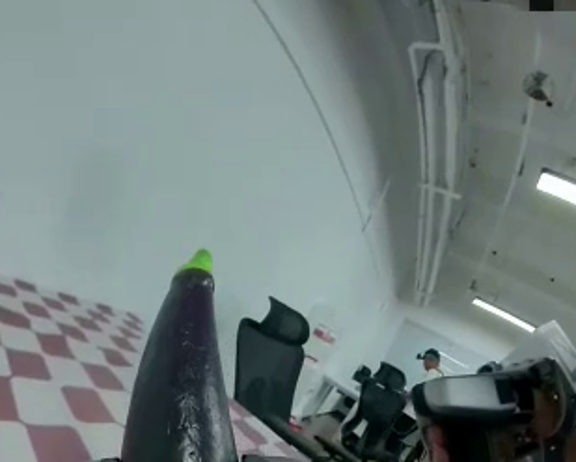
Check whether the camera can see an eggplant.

Yes.

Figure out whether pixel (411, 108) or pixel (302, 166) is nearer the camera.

Pixel (302, 166).

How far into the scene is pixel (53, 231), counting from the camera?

23.4 inches.

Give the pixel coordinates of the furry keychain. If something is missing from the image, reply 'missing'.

missing

